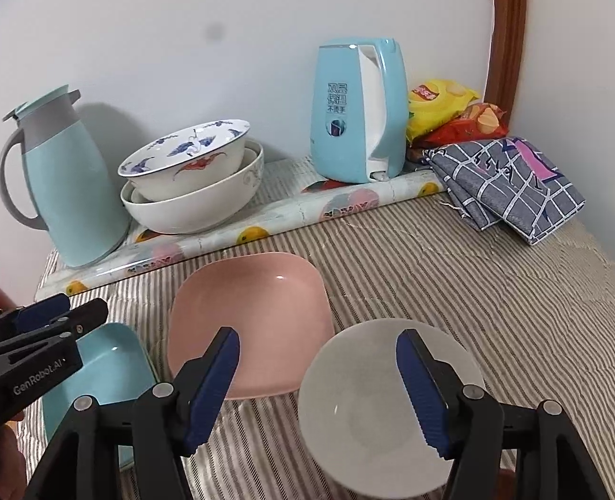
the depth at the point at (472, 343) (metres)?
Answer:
0.233 metres
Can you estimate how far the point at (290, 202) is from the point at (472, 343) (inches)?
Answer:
10.2 inches
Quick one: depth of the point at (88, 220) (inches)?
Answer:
11.9 inches
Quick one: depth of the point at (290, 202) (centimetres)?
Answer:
35.4 centimetres
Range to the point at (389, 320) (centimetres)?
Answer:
19.5 centimetres
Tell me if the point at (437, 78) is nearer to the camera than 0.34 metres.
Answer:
nope
